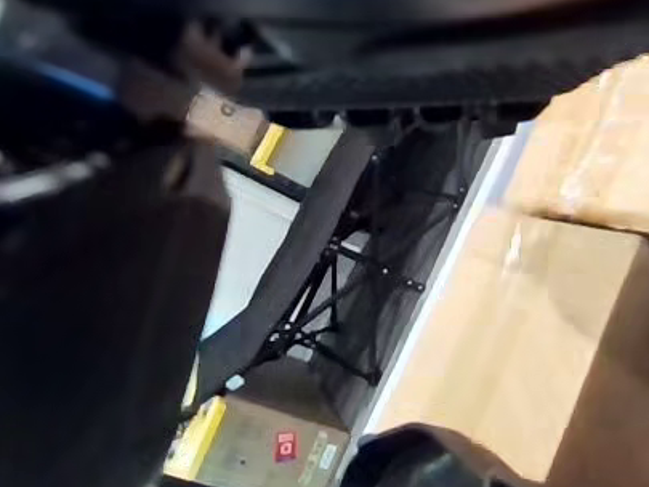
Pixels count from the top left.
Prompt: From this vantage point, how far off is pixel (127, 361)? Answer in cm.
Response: About 7.3cm.

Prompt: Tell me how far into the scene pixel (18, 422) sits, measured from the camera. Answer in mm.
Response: Roughly 65mm from the viewpoint.

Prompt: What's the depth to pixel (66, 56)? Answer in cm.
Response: Close to 5.7cm.

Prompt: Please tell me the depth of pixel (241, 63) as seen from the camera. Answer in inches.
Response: Estimated at 2.6in.

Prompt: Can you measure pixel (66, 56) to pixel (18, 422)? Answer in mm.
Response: Just about 45mm.

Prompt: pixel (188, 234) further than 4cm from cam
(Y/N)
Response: Y.

